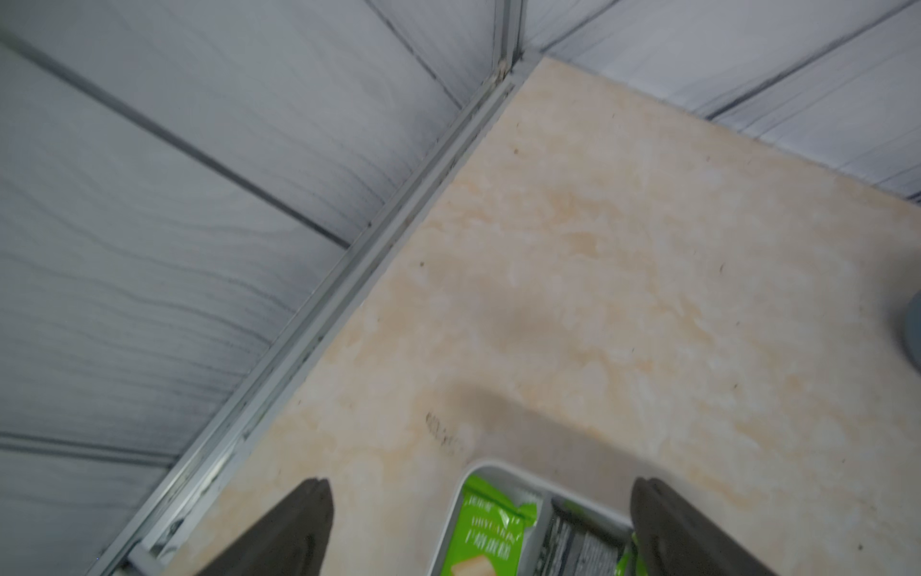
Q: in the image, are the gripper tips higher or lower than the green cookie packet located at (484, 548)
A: higher
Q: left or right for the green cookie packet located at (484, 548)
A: right
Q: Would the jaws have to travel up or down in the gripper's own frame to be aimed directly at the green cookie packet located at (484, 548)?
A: down
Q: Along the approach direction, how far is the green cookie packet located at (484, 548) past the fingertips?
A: 5.3 centimeters
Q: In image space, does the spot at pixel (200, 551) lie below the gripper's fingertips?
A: yes
